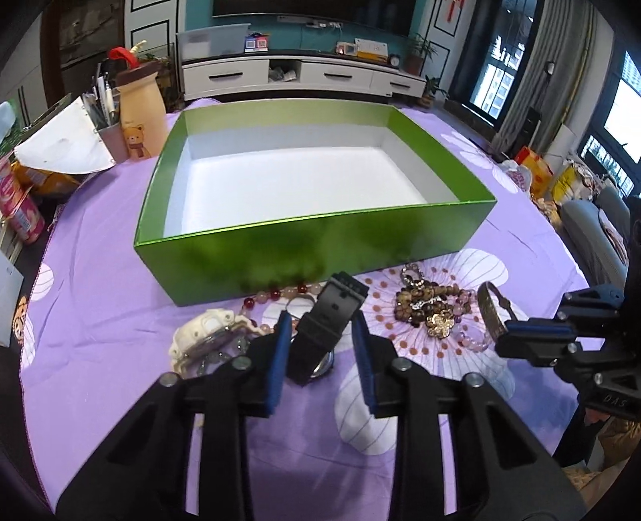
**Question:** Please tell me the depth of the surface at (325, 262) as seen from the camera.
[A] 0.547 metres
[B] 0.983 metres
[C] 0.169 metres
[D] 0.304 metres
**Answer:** C

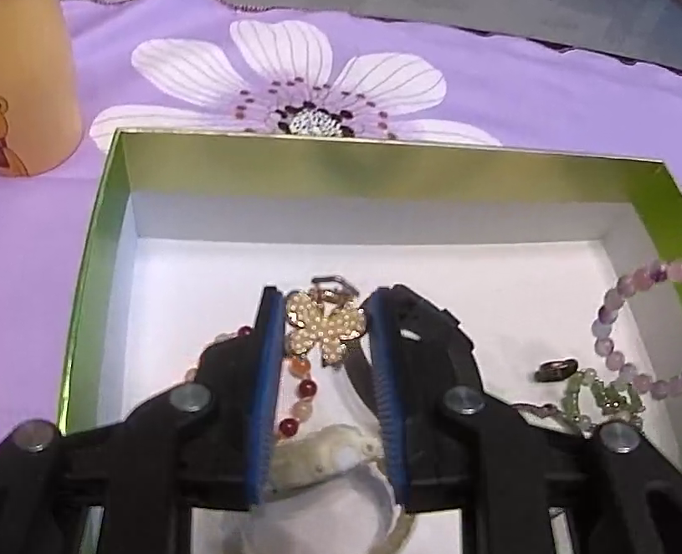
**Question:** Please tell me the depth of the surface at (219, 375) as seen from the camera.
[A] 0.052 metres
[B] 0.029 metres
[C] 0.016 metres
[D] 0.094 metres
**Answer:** D

